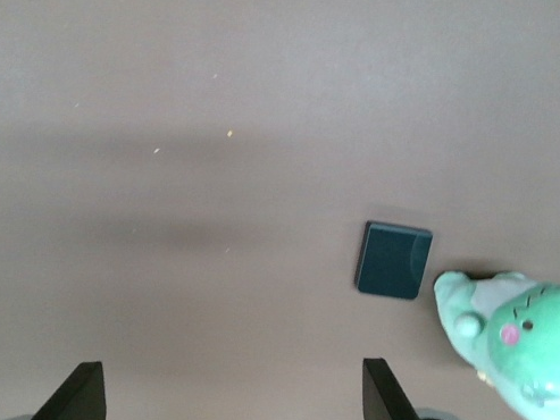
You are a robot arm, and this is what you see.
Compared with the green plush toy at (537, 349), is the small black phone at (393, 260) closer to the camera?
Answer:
no
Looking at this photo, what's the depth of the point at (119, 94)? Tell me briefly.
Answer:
Somewhere near 18.2 inches.
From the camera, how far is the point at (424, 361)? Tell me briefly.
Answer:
Around 21.1 inches.
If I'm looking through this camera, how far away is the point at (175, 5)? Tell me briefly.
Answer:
Roughly 17.3 inches.
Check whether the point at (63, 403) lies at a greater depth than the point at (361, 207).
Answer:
no
